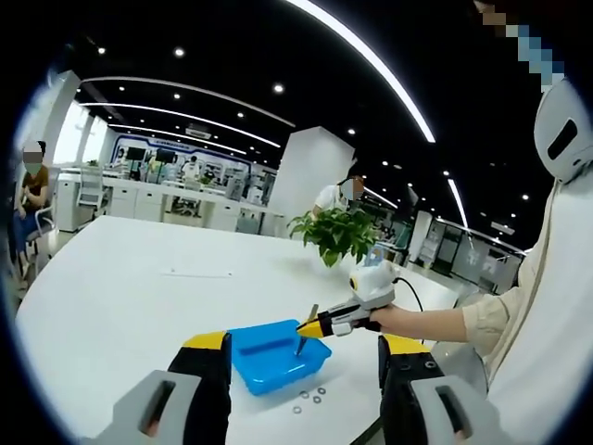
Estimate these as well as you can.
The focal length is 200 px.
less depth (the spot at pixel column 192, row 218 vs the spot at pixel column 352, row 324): The spot at pixel column 352, row 324.
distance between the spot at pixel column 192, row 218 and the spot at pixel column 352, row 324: 453 centimeters.
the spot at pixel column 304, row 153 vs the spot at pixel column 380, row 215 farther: The spot at pixel column 380, row 215.
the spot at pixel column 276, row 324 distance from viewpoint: 36 centimeters.
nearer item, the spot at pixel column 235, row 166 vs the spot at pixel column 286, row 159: The spot at pixel column 286, row 159.
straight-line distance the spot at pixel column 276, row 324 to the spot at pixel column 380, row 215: 536 centimeters.
